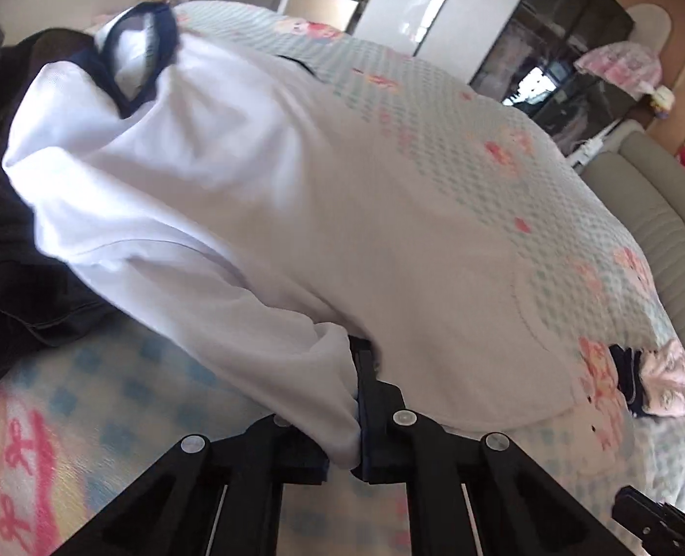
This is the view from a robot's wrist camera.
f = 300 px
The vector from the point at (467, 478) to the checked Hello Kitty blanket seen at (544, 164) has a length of 103.4 centimetres.
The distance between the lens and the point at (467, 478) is 6.3 centimetres.
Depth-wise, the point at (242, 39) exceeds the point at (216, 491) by 47.4 centimetres.
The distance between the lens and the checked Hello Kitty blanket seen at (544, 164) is 76.7 centimetres.
